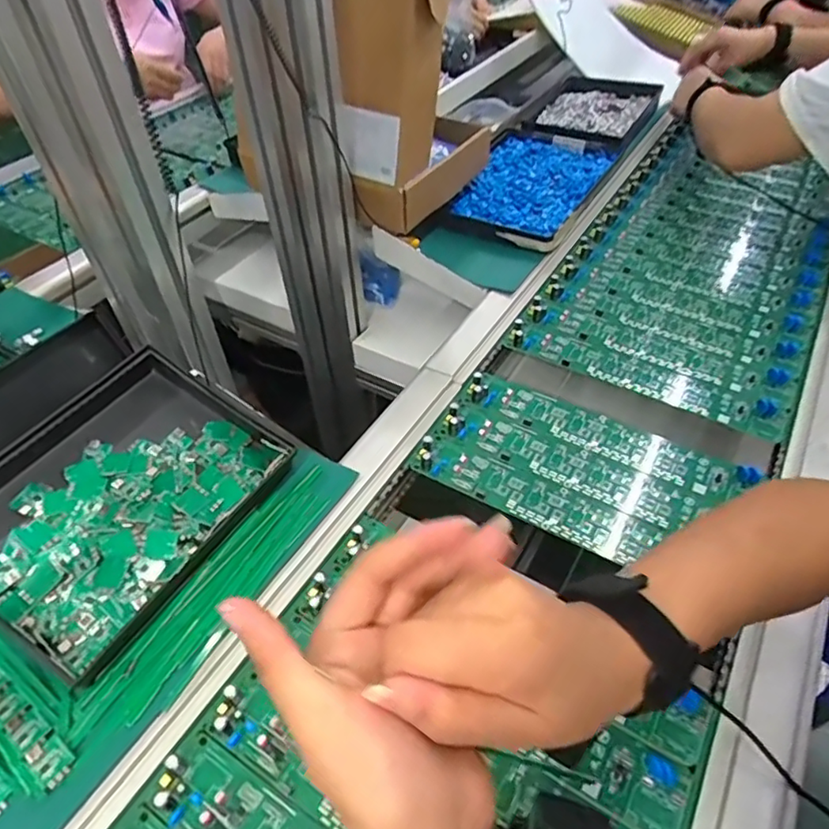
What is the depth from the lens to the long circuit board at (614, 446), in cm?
54.4
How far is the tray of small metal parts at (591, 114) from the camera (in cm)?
100.1
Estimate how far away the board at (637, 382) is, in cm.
60.3
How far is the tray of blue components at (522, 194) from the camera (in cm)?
84.5
